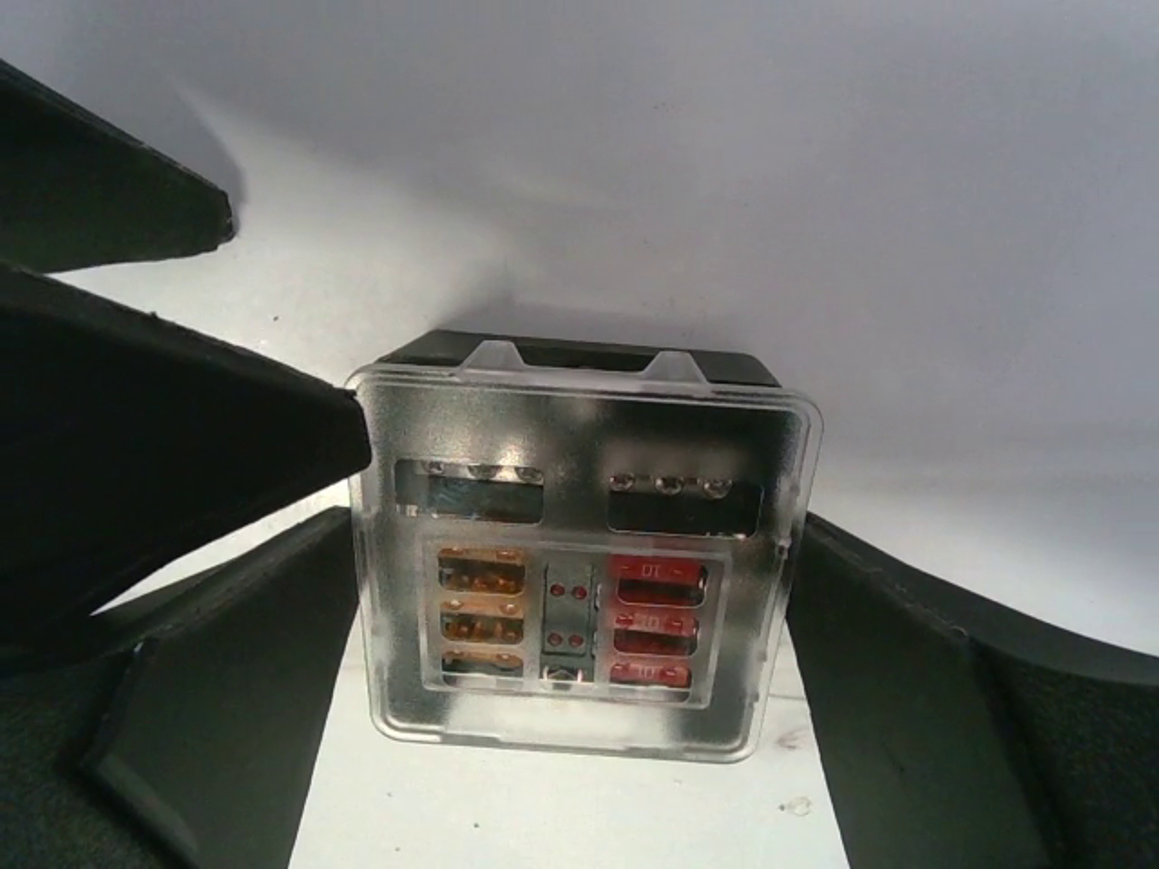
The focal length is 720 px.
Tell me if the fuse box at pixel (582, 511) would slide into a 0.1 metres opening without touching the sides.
yes
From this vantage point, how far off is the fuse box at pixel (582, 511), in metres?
Its depth is about 0.131 metres.
